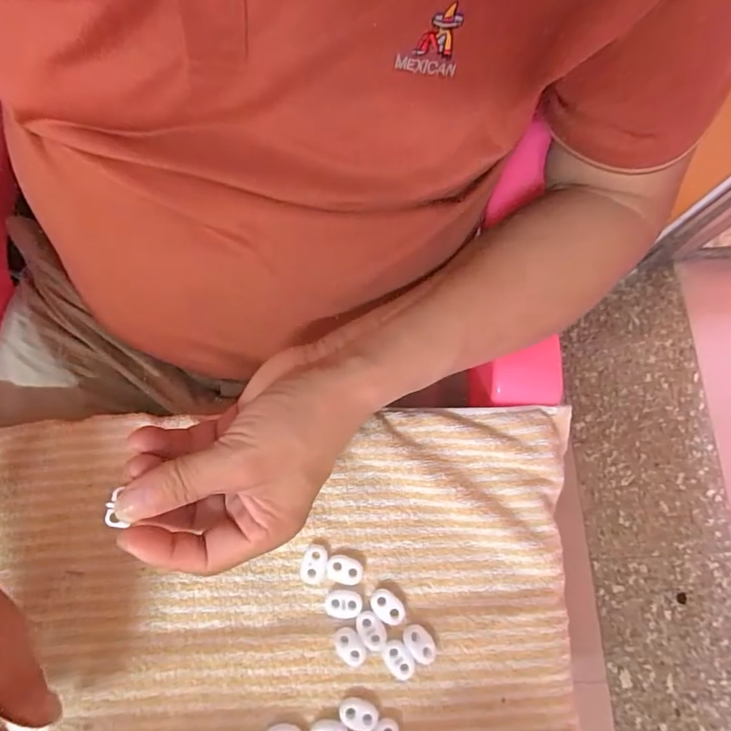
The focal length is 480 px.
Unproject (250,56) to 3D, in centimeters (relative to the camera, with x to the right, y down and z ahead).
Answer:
(-5.1, -13.7, 21.4)

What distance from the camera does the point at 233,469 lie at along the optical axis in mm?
220

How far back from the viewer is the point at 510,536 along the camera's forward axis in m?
0.304

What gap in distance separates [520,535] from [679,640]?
2.275ft

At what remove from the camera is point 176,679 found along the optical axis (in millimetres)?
286

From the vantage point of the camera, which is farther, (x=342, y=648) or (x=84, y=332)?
(x=84, y=332)

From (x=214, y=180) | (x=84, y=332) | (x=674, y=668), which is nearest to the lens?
(x=214, y=180)

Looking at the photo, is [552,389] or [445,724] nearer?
[445,724]

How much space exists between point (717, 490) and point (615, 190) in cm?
74.6

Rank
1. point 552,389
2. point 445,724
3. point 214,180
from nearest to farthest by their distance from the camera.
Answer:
1. point 214,180
2. point 445,724
3. point 552,389

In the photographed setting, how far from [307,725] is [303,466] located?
167 millimetres

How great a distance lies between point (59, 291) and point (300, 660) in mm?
327

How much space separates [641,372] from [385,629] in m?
0.749

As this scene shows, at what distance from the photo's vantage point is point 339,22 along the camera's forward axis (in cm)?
20.0

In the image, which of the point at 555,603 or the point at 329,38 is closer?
the point at 329,38

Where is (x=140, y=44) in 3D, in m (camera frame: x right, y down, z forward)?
(-0.098, -0.140, 0.210)

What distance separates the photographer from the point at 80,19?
203 millimetres

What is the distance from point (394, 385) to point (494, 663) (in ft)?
0.616

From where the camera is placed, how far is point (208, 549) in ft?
0.783

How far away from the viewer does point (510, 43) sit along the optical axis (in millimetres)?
204

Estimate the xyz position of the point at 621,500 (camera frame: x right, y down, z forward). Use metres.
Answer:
(0.426, 0.225, 0.801)

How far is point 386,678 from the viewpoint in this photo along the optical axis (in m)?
0.285

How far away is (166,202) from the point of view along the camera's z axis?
26.1cm
